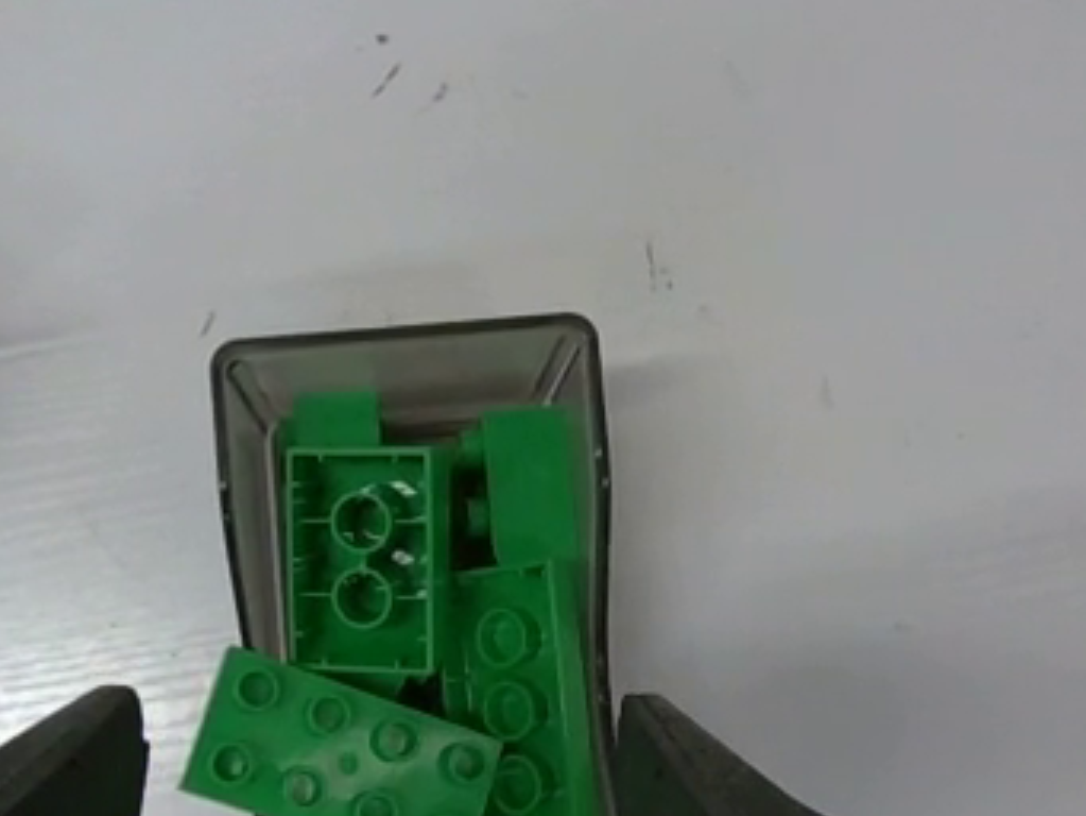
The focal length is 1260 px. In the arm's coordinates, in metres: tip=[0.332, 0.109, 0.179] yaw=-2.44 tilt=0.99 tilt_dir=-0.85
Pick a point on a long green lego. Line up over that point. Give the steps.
Long green lego: at (300, 747)
Where the gripper would land: (415, 717)
Offset right in the picture ~ -0.024 m
Offset up in the picture ~ -0.006 m
Picture right, in the arm's axes = (cos(yaw), sin(yaw)) = (cos(-2.44), sin(-2.44)) = (-0.764, -0.645)
Picture up, in the arm's axes = (-sin(yaw), cos(yaw)) = (0.645, -0.764)
Move = offset right * picture right + offset up * picture up = -0.024 * (-0.764, -0.645) + (-0.006) * (0.645, -0.764) = (0.014, 0.020) m
Goal = tip + move = (0.332, 0.109) + (0.014, 0.020) = (0.346, 0.129) m
Distance to move = sqrt(0.014**2 + 0.020**2) = 0.024 m
Lined up already (within 0.02 m)? 0.024 >= 0.02, so no
